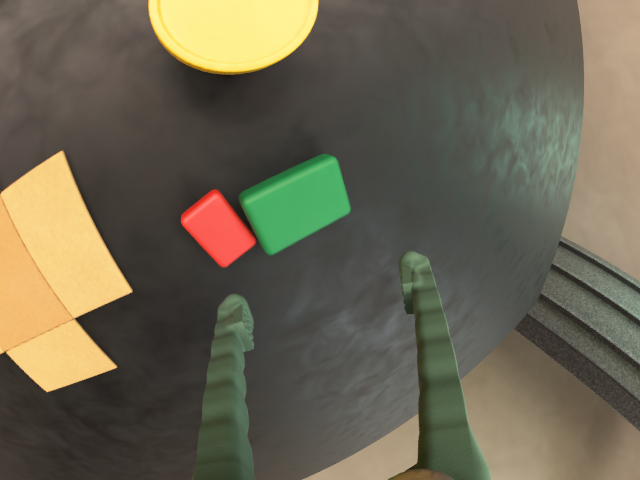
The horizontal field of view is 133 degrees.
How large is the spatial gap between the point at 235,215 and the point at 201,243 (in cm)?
3.6

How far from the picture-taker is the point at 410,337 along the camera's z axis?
18.61 inches

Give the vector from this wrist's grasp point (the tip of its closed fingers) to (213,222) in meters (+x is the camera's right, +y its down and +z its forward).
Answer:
(-0.087, -0.046, 0.037)

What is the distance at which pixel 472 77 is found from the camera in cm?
28.5

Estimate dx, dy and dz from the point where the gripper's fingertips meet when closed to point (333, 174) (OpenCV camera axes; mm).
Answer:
(9, -88, 60)

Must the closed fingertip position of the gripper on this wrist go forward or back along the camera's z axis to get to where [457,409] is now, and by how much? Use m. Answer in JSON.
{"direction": "back", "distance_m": 0.118}

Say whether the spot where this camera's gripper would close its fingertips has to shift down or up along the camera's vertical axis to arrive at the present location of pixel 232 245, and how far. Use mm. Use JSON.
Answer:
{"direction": "up", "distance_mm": 28}

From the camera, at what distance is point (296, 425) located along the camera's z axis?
1.456 feet

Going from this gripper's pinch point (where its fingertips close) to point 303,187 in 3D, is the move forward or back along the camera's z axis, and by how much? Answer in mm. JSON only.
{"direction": "forward", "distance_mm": 52}

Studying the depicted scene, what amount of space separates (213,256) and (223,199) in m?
0.050

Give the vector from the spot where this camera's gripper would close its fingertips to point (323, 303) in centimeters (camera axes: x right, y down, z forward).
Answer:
(0.2, 4.4, 15.6)

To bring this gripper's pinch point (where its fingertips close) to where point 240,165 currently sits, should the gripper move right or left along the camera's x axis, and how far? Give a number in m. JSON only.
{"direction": "left", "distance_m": 0.068}

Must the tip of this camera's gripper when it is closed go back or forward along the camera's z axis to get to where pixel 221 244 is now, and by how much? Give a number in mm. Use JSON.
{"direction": "forward", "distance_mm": 47}

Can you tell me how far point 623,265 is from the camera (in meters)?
1.426

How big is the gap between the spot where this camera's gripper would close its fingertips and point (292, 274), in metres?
0.120

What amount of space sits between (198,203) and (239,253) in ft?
0.183

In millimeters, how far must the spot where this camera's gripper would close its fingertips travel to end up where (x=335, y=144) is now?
143

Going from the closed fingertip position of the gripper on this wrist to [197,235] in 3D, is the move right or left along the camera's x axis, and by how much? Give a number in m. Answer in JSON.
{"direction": "left", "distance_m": 0.100}

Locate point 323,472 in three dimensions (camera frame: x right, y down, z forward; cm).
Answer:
(3.1, 207.5, 183.7)

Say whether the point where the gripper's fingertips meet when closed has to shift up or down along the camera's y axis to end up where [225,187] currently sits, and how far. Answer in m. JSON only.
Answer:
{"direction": "up", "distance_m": 0.076}
